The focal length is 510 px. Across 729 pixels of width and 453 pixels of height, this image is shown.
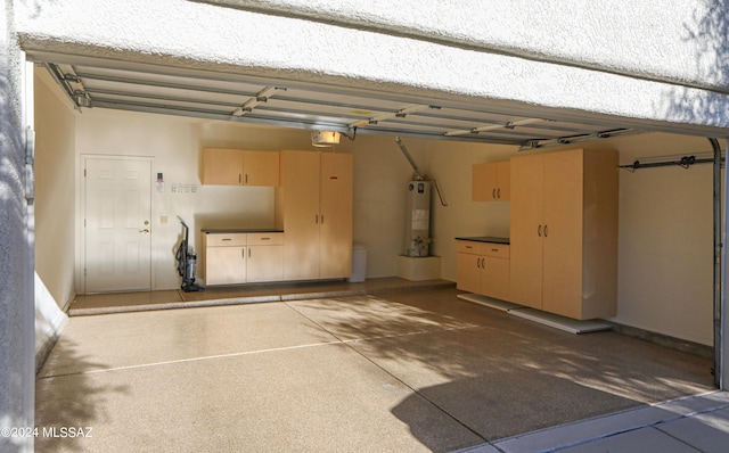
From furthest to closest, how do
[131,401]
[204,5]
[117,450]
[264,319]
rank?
[264,319], [131,401], [117,450], [204,5]

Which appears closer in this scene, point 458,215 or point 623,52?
point 623,52

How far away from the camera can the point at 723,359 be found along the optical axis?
4.18 metres

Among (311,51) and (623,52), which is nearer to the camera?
(311,51)

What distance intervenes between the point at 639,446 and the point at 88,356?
474 cm

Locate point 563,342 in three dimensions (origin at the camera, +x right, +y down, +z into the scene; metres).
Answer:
(2.23, 1.30, 5.73)

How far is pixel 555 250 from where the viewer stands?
21.2ft

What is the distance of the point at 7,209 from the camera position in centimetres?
175

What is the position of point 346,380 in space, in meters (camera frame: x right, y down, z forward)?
(-0.15, 1.32, 4.38)

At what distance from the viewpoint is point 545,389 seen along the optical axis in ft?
13.8

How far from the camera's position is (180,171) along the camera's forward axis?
830 cm

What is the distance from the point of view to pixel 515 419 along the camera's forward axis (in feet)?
11.9

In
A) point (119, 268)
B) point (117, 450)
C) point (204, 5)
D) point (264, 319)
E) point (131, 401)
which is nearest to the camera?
point (204, 5)

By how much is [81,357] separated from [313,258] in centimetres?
437

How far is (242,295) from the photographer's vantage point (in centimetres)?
787

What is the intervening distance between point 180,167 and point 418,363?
540 cm

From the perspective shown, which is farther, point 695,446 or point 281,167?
point 281,167

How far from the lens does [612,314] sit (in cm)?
630

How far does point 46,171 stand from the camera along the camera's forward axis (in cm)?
538

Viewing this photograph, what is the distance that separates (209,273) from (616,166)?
6026 mm

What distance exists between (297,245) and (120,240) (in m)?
2.77

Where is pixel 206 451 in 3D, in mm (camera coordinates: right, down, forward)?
(-961, 1370, 3109)

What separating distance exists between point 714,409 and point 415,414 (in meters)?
2.28
